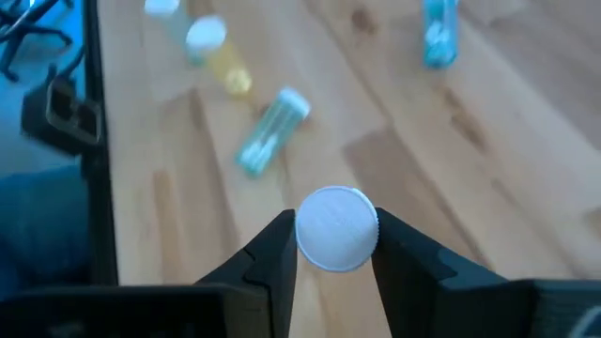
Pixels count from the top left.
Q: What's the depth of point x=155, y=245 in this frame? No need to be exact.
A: 22 centimeters
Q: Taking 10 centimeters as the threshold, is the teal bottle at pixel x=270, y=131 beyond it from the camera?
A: Yes
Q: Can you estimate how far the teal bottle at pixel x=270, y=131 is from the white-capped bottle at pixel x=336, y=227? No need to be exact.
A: 14 centimeters
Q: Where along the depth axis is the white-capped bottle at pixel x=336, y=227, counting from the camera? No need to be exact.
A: 9 centimeters
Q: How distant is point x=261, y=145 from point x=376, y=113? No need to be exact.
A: 9 centimeters
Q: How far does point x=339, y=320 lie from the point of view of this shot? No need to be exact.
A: 17 centimeters
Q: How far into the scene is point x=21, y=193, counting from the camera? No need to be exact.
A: 52 centimeters
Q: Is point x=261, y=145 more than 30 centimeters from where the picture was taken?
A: No
